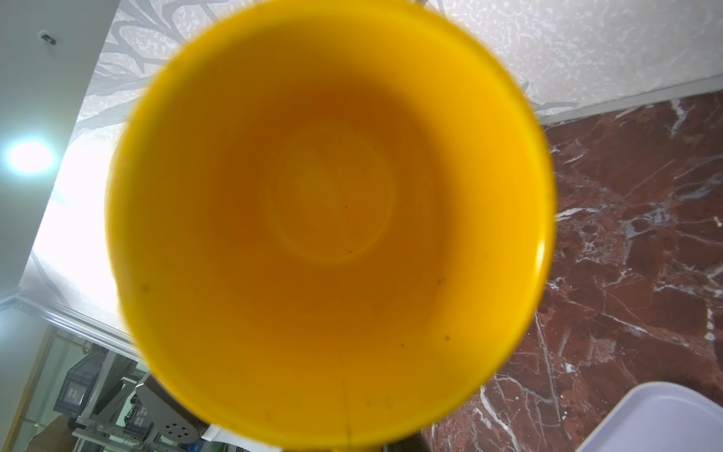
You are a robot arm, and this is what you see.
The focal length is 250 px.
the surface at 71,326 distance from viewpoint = 67.6 centimetres
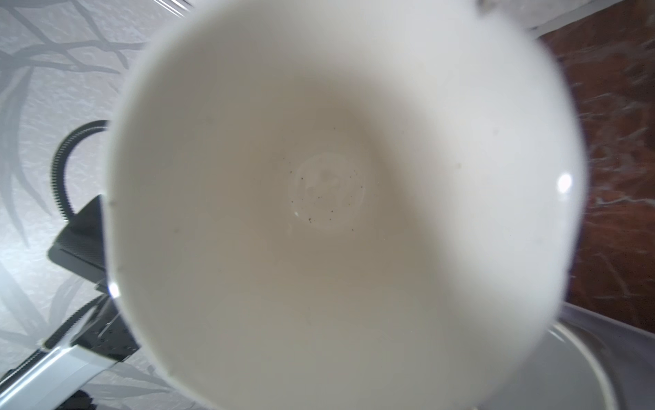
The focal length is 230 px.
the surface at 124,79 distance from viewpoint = 56.1 centimetres
